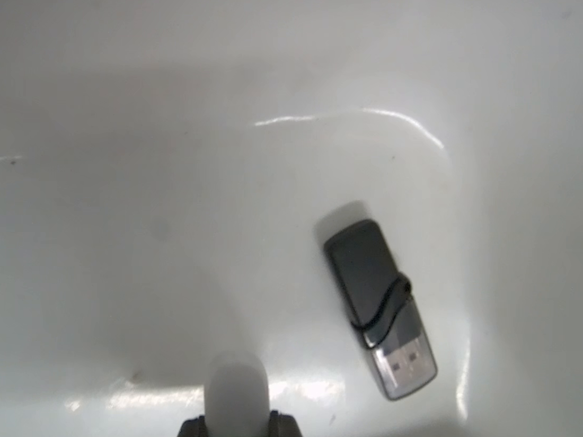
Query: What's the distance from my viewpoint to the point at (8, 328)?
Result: Approximately 0.087 m.
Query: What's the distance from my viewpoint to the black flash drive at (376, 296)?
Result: Approximately 0.113 m.
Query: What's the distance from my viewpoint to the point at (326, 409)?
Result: Approximately 0.119 m.
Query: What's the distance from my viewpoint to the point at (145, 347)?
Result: Approximately 0.099 m.
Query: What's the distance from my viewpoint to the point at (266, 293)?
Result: Approximately 0.106 m.
